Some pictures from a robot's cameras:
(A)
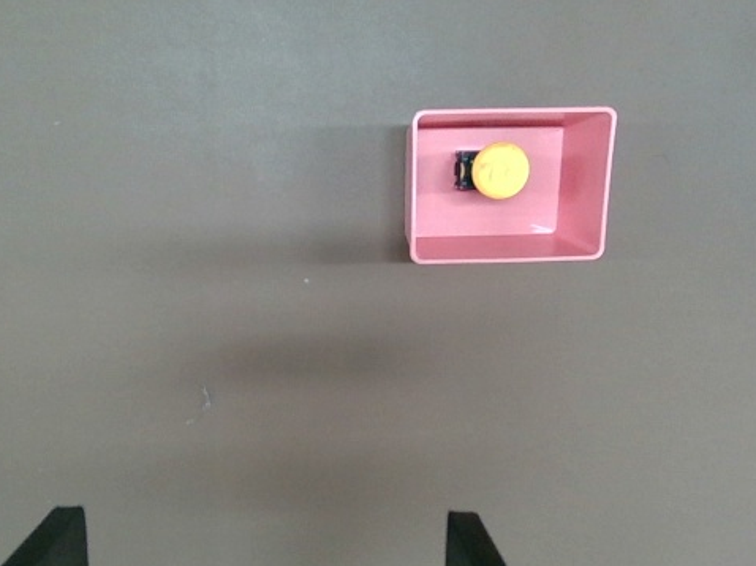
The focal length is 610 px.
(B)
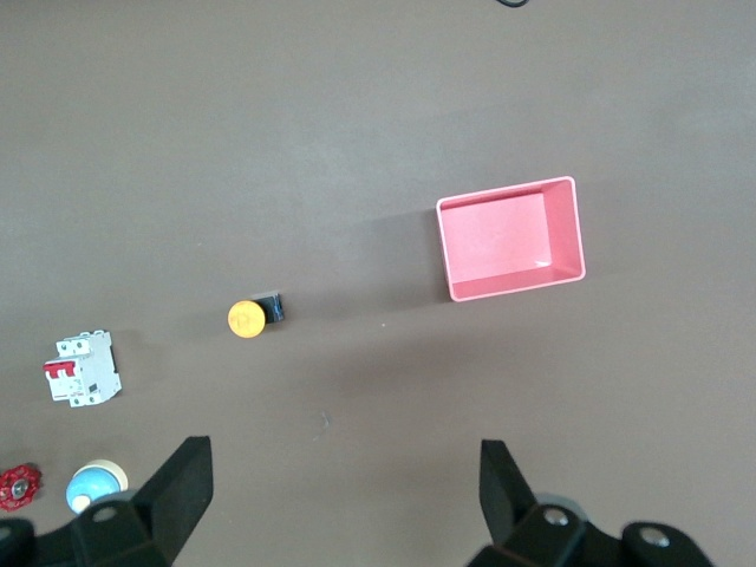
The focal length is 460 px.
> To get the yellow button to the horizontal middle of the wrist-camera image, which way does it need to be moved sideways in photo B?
right
